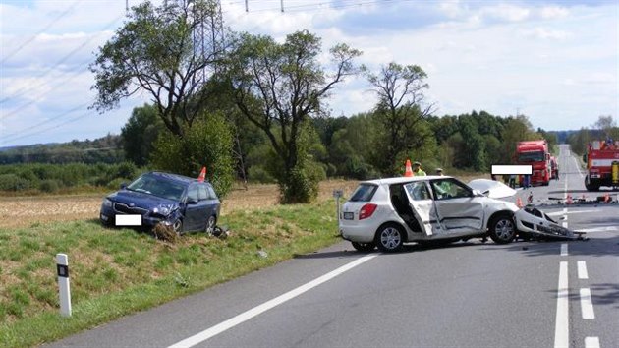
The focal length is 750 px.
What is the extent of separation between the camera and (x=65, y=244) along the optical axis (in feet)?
44.9

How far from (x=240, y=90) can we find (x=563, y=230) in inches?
1533

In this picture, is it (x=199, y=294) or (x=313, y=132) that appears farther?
(x=313, y=132)

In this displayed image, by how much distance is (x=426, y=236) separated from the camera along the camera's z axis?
1664 centimetres

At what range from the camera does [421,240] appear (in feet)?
54.9

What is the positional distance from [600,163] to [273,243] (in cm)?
3086

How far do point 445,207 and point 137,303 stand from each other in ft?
26.9

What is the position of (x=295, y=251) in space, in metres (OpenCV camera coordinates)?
(-0.33, 1.79, 17.50)

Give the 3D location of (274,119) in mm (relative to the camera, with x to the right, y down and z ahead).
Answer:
(-2569, -4016, 55562)

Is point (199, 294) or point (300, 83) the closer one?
point (199, 294)

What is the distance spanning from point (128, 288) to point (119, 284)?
0.44m

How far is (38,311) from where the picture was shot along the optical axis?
417 inches

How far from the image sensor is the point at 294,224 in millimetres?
23438

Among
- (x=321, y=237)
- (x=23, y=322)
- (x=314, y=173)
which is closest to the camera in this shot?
(x=23, y=322)

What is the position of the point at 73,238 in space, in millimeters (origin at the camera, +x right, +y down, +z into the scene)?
(-4476, 1219, 14289)

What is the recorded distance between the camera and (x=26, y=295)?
35.4 ft

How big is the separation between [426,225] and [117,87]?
3399cm

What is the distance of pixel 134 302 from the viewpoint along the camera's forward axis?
1073cm

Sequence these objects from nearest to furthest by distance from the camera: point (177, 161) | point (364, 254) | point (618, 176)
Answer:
point (364, 254) < point (177, 161) < point (618, 176)

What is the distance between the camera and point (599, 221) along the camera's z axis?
22547mm

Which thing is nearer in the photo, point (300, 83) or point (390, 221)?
point (390, 221)

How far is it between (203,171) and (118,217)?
17.8ft

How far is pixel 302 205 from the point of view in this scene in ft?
109
